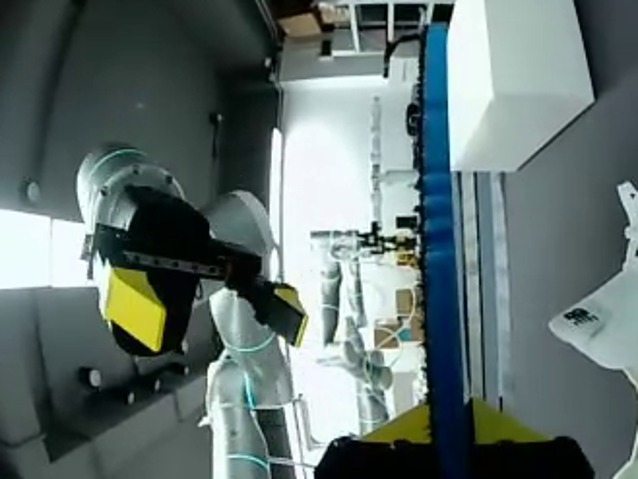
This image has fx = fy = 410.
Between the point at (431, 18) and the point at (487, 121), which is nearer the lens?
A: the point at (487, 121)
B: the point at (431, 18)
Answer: A
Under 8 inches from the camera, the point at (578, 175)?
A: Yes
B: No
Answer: B
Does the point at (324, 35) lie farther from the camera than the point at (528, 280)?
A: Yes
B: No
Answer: A
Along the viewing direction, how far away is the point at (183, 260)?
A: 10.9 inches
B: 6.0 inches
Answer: A
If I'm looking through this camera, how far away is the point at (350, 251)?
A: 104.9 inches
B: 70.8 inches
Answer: B
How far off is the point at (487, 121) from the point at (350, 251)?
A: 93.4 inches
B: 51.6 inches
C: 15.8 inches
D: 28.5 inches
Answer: B
